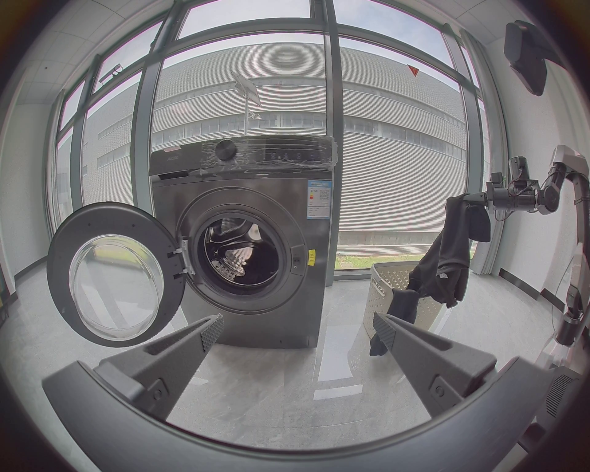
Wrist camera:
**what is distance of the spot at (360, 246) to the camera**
120.5 centimeters.

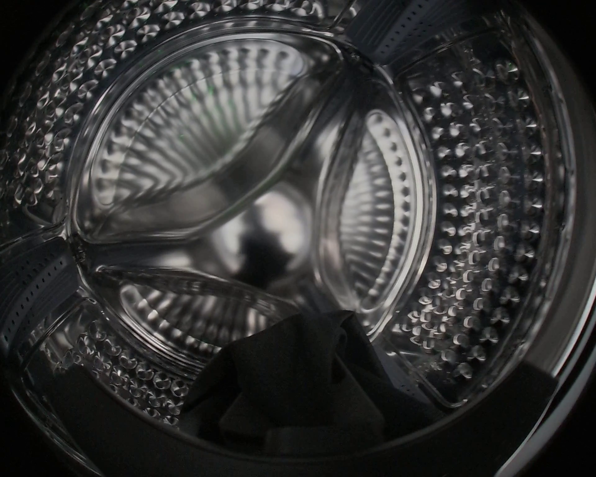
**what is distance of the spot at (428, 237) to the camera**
20.1 centimeters.

